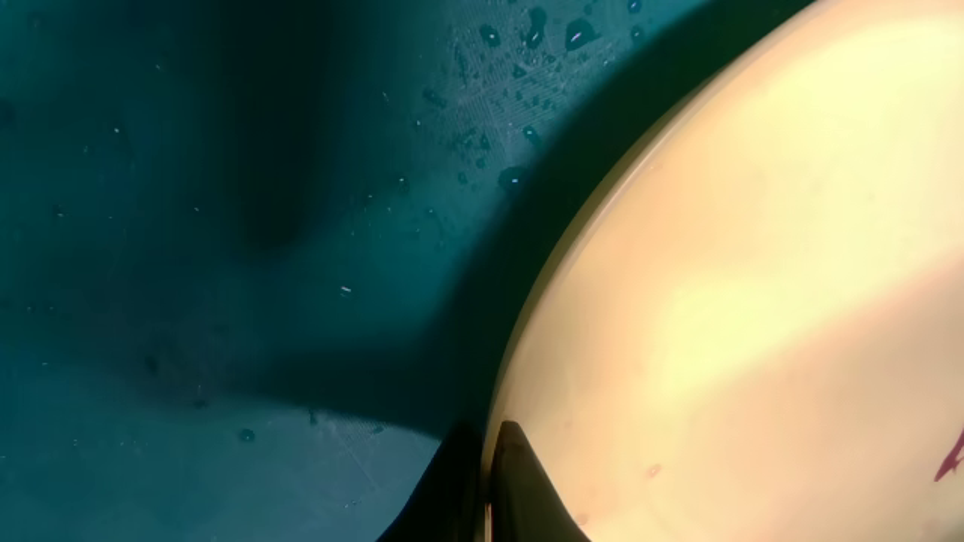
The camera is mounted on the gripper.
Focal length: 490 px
By how much, and which way, is the turquoise tray at <512, 60> off to the side of the gripper (cm)? Return JSON. Count right as positive.
Answer: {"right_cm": 0.5}
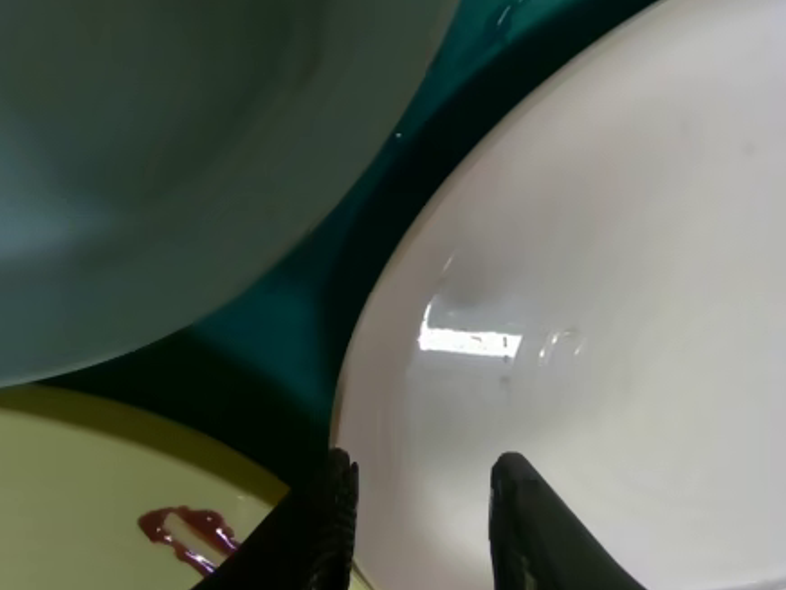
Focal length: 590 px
By how much, and which way, is the pale aqua plate at <118, 127> off to the side of the gripper (cm)? Return JSON. Use signs: + is right.
Answer: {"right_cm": -5.0}
